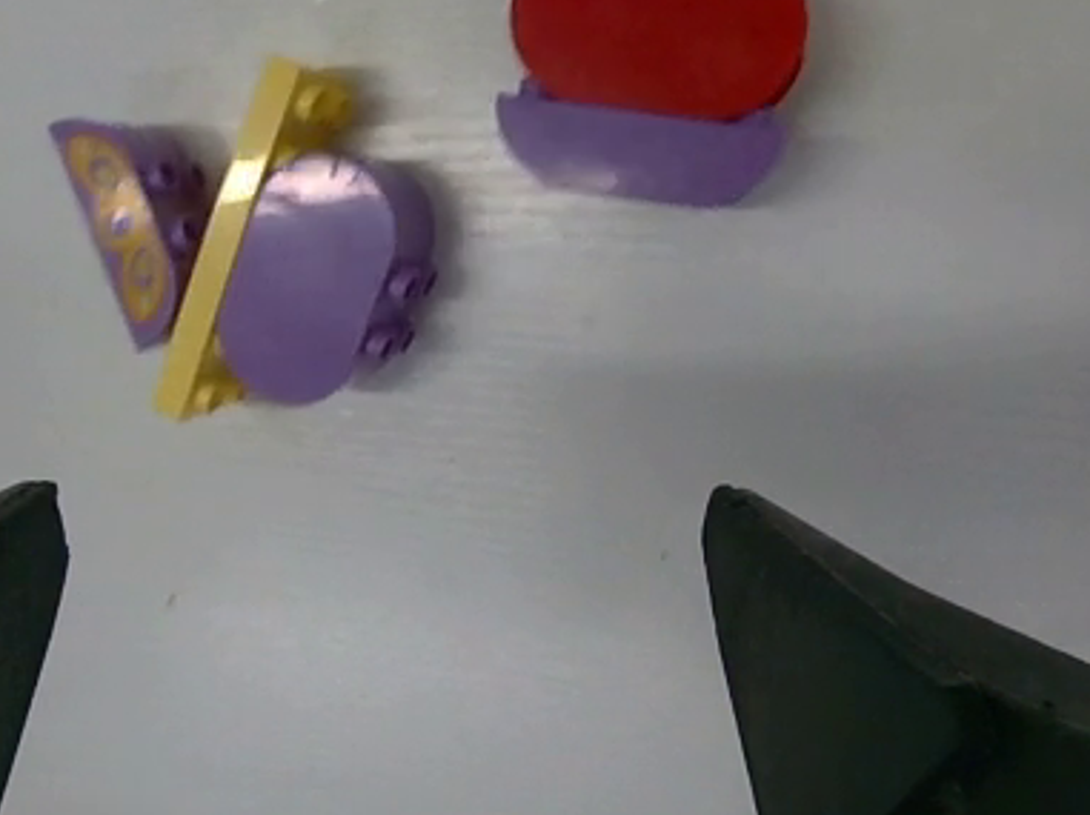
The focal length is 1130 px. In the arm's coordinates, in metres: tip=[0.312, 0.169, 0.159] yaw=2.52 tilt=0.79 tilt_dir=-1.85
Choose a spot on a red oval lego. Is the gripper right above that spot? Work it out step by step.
Red oval lego: at (636, 18)
Where the gripper would land: (589, 370)
Offset right in the image: about 0.015 m
Offset up in the image: about 0.081 m
Image right, in the arm's axes = (cos(yaw), sin(yaw)) = (cos(2.52), sin(2.52)) = (-0.813, 0.582)
Image up, in the arm's axes = (-sin(yaw), cos(yaw)) = (-0.582, -0.813)
Move = offset right * image right + offset up * image up = 0.015 * (-0.813, 0.582) + 0.081 * (-0.582, -0.813) = (-0.059, -0.057) m
Goal = tip + move = (0.312, 0.169) + (-0.059, -0.057) = (0.253, 0.112) m
Length of the move = sqrt((-0.059)^2 + (-0.057)^2) = 0.082 m
Lined up (within 0.02 m)? 0.082 >= 0.02, so no
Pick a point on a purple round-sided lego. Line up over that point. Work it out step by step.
Purple round-sided lego: at (336, 233)
Where the gripper would land: (589, 370)
Offset right in the image: about -0.055 m
Offset up in the image: about 0.034 m
Image right, in the arm's axes = (cos(yaw), sin(yaw)) = (cos(2.52), sin(2.52)) = (-0.813, 0.582)
Image up, in the arm's axes = (-sin(yaw), cos(yaw)) = (-0.582, -0.813)
Move = offset right * image right + offset up * image up = -0.055 * (-0.813, 0.582) + 0.034 * (-0.582, -0.813) = (0.025, -0.060) m
Goal = tip + move = (0.312, 0.169) + (0.025, -0.060) = (0.337, 0.109) m
Length of the move = sqrt(0.025^2 + (-0.060)^2) = 0.065 m
Lined up before moving (within 0.02 m)? 0.065 >= 0.02, so no
